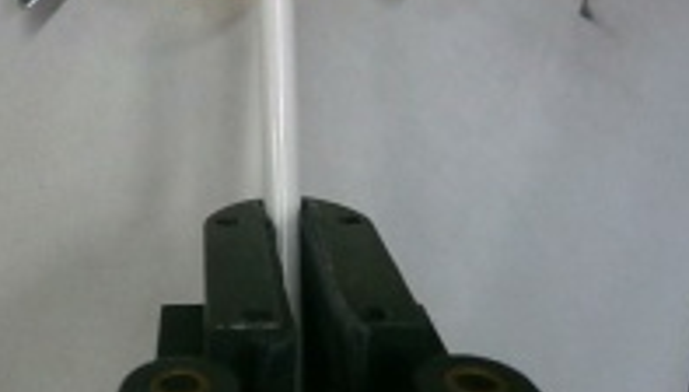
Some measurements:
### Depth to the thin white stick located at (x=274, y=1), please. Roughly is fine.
11 cm, roughly.

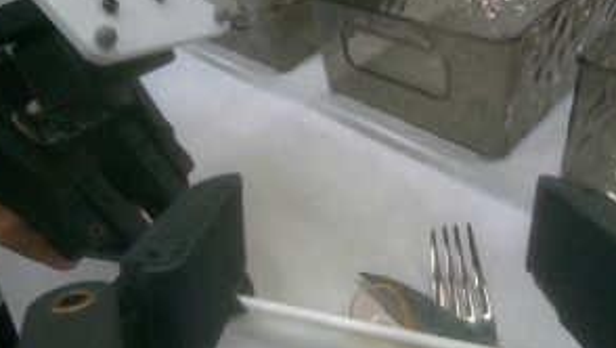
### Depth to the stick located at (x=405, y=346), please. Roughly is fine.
17 cm, roughly.

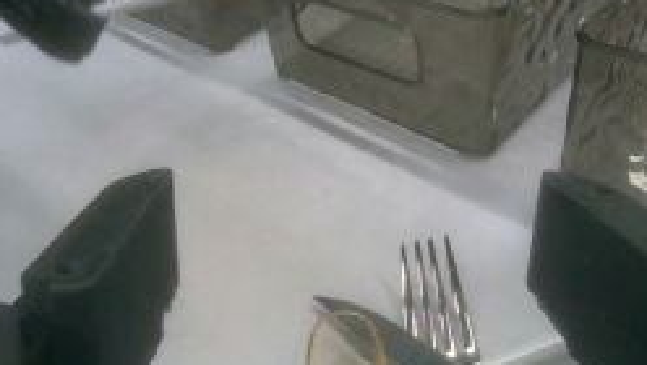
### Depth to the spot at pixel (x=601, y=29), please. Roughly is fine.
21 cm, roughly.

